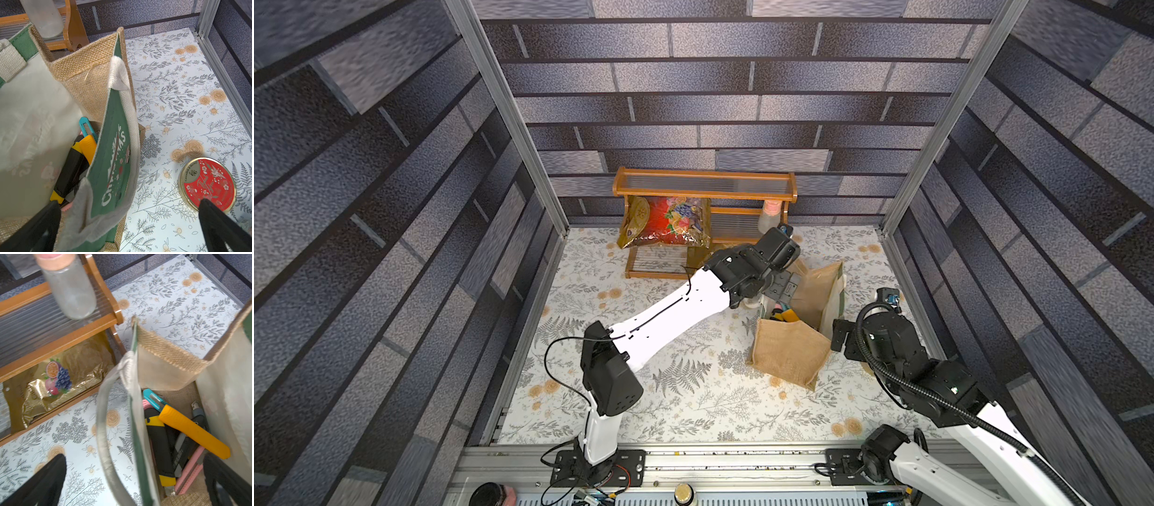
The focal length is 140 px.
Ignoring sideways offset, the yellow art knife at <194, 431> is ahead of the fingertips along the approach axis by 14.3cm.
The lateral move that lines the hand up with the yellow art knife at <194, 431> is 12.0cm to the right.
